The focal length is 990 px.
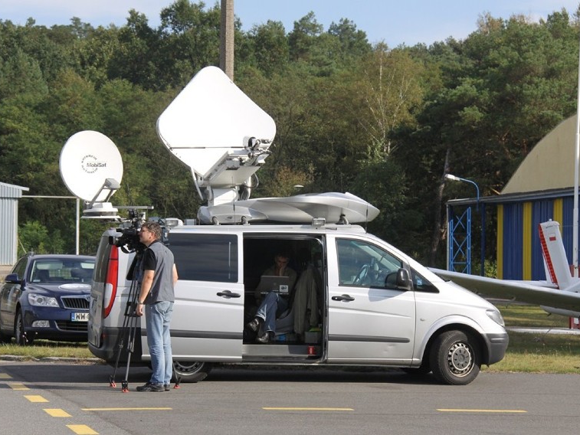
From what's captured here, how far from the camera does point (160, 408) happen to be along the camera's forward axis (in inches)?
386

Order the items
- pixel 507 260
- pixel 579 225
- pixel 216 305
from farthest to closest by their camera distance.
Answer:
pixel 507 260 > pixel 579 225 > pixel 216 305

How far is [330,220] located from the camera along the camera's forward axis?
1292 centimetres

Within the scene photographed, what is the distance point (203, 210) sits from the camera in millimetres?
13089

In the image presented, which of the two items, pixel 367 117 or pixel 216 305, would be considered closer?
pixel 216 305

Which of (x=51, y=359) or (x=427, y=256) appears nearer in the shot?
(x=51, y=359)

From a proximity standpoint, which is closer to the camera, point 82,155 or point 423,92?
point 82,155

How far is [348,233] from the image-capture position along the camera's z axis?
12.3 m

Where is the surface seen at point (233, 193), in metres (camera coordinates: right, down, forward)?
(-0.86, -0.37, 15.08)

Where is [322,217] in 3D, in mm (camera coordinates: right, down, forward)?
(422, 5, 12701)

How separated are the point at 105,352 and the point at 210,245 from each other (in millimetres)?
1768

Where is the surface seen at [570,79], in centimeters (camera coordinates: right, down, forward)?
(1591, -785, 5648)

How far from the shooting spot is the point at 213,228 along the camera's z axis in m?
12.1

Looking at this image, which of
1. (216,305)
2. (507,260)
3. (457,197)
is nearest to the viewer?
(216,305)

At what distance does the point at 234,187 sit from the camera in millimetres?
15038

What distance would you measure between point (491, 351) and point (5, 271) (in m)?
45.4

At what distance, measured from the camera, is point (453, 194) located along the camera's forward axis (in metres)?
62.2

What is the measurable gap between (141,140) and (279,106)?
10.6 m

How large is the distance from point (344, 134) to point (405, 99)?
5294mm

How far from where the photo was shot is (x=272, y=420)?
30.2ft

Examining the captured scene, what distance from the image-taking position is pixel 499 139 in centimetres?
5850

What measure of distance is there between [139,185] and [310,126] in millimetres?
12992

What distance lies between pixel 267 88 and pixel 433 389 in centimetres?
6130
